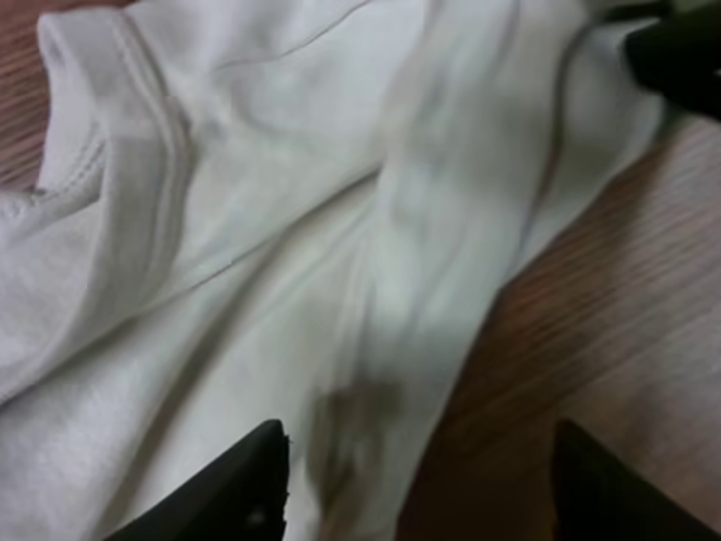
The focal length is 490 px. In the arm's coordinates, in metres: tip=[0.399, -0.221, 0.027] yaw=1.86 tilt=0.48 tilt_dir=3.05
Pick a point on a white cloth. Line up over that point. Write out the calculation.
White cloth: pixel (262, 247)
Going straight down, the gripper lands at: (401, 408)
Error right in the picture ≈ -0.033 m
Error up in the picture ≈ 0.039 m
Picture right, in the arm's axes = (cos(yaw), sin(yaw)) = (cos(1.86), sin(1.86)) = (-0.285, 0.958)
Picture up, in the arm's axes = (-sin(yaw), cos(yaw)) = (-0.958, -0.285)
Move = error right · picture right + error up · picture up = -0.033 · (-0.285, 0.958) + 0.039 · (-0.958, -0.285) = (-0.028, -0.043) m
Goal = tip + move = (0.399, -0.221) + (-0.028, -0.043) = (0.371, -0.264) m
Length of the move = √((-0.028)² + (-0.043)²) = 0.051 m
Lined up to begin with (within 0.02 m)? 0.051 ≥ 0.02, so no
